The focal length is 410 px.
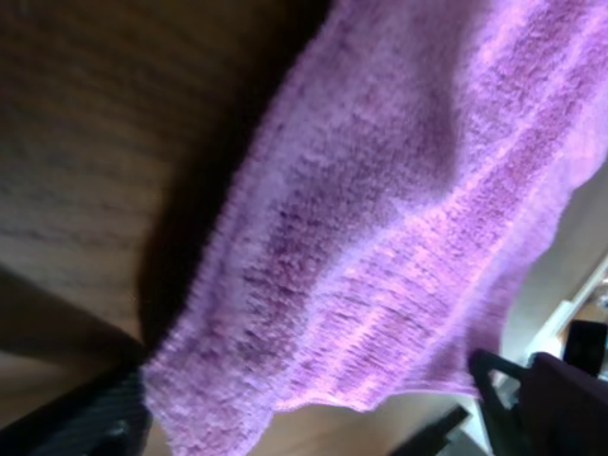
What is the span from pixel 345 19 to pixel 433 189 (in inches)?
2.10

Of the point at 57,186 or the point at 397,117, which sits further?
the point at 397,117

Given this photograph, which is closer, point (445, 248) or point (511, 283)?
point (445, 248)

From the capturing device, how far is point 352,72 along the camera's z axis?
0.09 m

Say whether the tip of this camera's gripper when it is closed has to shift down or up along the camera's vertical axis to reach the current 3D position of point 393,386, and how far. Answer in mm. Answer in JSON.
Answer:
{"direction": "down", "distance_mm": 41}

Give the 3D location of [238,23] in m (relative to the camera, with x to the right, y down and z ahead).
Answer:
(-0.011, -0.034, 0.068)

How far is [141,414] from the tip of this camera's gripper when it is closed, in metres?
0.04

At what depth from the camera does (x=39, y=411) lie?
0.233 feet

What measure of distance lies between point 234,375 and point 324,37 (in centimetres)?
7.9

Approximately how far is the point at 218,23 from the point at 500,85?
9.1 centimetres

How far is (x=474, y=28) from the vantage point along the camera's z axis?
101 mm

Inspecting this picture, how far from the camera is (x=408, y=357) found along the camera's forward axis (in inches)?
7.33

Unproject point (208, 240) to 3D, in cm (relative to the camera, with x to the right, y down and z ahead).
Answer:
(-2.0, 0.3, 9.0)

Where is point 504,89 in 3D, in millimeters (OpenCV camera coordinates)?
(61, -42, 120)

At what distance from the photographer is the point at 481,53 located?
0.11 meters

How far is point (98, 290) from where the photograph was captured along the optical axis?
0.08 metres

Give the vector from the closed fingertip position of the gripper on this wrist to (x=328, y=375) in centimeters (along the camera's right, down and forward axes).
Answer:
(0.5, 2.3, 6.3)

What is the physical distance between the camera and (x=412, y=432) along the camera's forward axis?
437 millimetres

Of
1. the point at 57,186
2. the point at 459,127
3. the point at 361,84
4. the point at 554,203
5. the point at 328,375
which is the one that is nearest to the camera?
the point at 57,186

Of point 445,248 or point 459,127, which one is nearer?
point 459,127

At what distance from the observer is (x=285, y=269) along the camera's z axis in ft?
0.32

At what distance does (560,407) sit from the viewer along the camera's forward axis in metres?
0.07

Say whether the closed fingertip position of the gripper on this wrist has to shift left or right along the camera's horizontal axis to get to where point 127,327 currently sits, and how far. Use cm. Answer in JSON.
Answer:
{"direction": "left", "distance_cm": 4.2}

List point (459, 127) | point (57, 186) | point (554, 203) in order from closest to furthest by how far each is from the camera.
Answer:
point (57, 186) → point (459, 127) → point (554, 203)

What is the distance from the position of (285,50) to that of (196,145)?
0.95 inches

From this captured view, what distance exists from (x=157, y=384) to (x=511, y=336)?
0.56 metres
